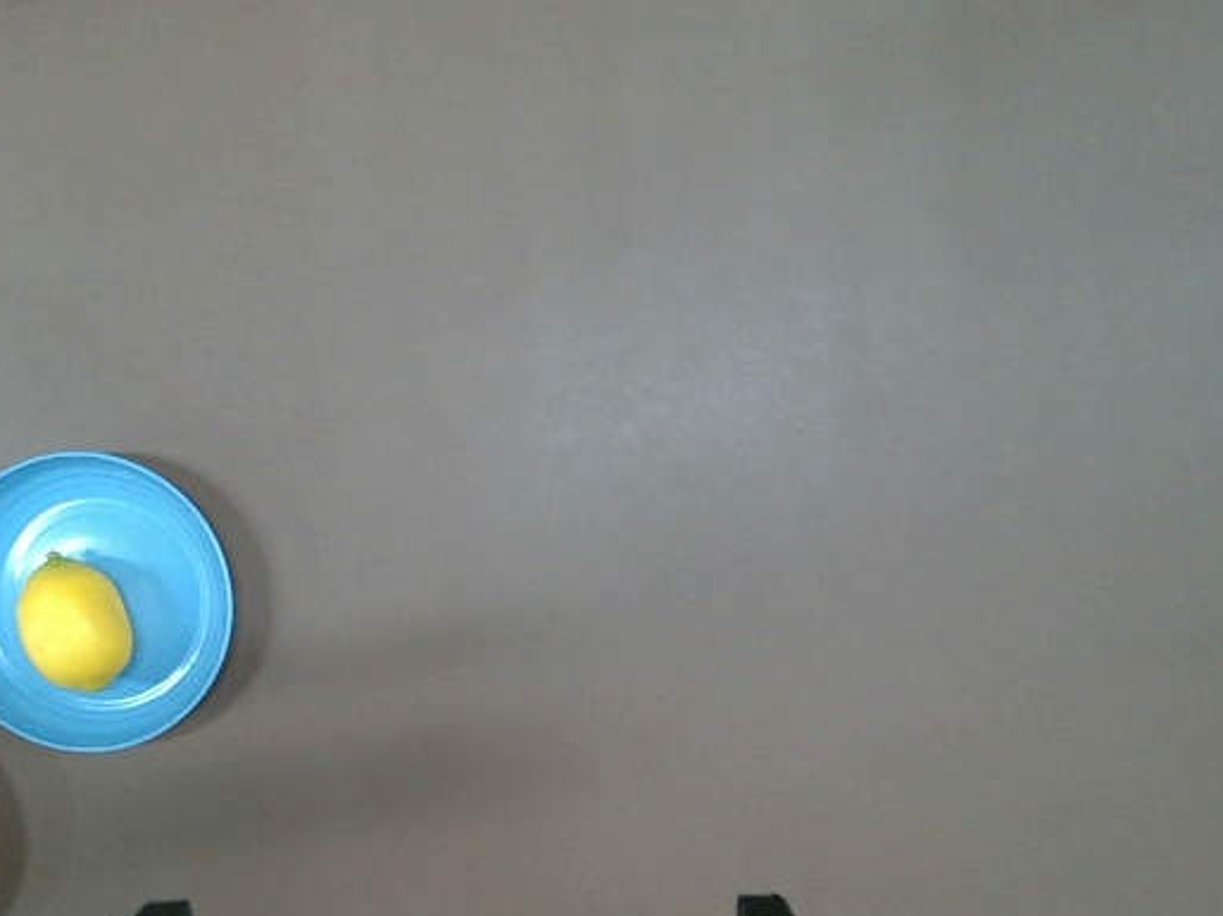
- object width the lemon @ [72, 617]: 7.3 cm.
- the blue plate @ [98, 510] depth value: 61.0 cm.
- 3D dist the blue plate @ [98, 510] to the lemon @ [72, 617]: 8.3 cm.
